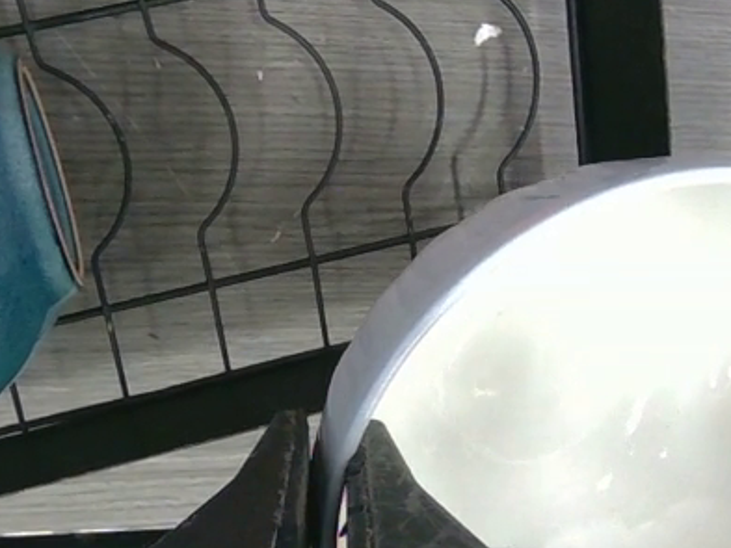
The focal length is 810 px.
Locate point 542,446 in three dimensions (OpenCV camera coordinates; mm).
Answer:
(39, 39, 177)

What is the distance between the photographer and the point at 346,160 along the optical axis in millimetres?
293

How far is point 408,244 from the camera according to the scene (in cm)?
30.4

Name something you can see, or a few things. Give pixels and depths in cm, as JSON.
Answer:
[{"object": "dish rack", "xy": [611, 21], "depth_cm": 26.2}, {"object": "white bowl", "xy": [664, 357], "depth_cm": 17.2}]

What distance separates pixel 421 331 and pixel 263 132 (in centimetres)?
18.6

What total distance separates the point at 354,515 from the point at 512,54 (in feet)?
0.76

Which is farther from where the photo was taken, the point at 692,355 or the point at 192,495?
the point at 192,495

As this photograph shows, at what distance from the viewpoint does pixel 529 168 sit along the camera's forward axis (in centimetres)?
31.0

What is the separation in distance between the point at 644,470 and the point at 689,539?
0.060 feet

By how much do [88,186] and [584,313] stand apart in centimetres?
18.1

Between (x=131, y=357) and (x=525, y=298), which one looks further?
(x=131, y=357)

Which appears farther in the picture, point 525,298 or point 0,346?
point 0,346

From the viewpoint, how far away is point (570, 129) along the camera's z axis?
0.31m

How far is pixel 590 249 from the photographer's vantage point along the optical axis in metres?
0.15

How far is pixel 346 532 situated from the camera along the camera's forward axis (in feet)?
0.39

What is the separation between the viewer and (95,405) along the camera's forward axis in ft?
0.94

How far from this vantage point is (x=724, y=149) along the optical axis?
32.9cm

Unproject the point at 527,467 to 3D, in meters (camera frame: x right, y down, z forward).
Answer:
(0.036, 0.043, 0.177)
